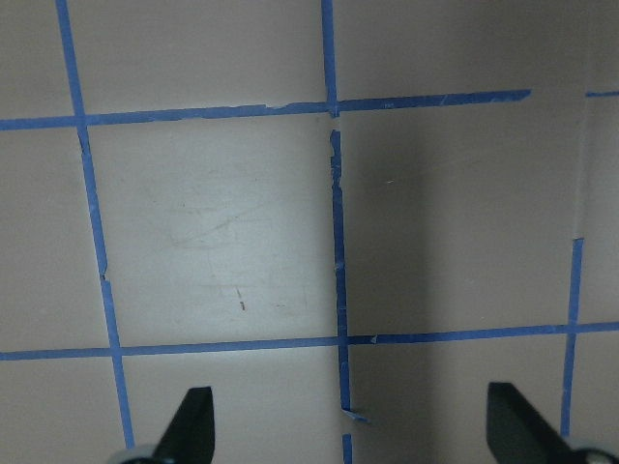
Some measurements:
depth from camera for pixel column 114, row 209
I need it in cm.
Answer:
around 44.5 centimeters
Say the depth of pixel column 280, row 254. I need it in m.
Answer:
around 0.456 meters
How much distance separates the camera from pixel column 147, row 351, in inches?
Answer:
around 18.9 inches
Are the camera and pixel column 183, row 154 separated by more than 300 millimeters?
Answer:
yes
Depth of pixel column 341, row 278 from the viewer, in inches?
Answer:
around 18.2 inches
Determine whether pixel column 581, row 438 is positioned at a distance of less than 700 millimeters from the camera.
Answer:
yes
